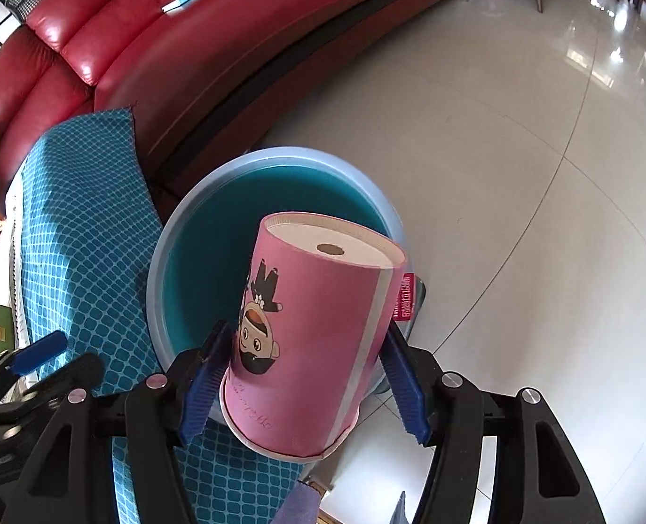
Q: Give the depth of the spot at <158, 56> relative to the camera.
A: 42.7 cm
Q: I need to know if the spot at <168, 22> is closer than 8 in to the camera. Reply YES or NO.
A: NO
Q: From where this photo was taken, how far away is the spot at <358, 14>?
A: 53.3 cm
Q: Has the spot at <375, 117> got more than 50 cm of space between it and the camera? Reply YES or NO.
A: YES
